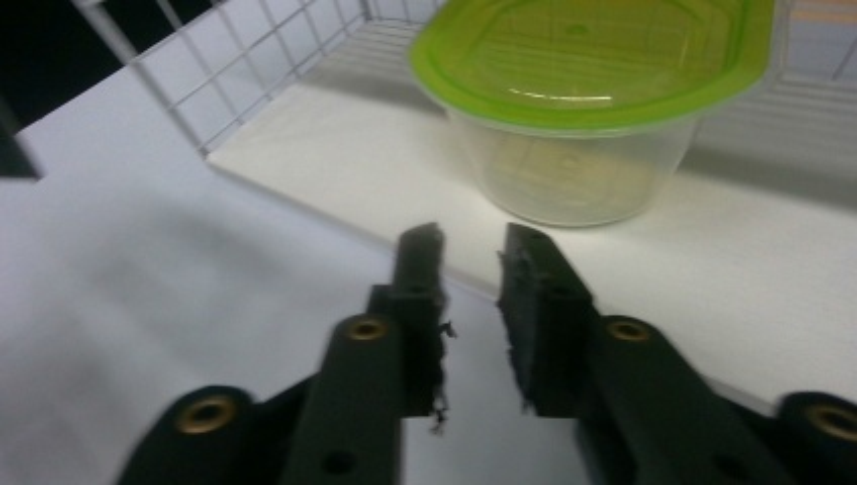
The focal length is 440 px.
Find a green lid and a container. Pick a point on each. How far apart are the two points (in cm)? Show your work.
Green lid: pixel (542, 65), depth ≈ 13.4 cm
Container: pixel (575, 83), depth ≈ 12.5 cm
Offset across the image ≈ 1.1 cm
Depth offset = 13.4 − 12.5 = 0.9 cm
Distance = √(offset across the image² + depth offset²) = √(1.1² + 0.9²) = 1.4 cm
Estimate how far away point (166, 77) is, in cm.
34.6
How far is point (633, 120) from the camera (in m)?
0.11
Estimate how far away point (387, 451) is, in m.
0.05
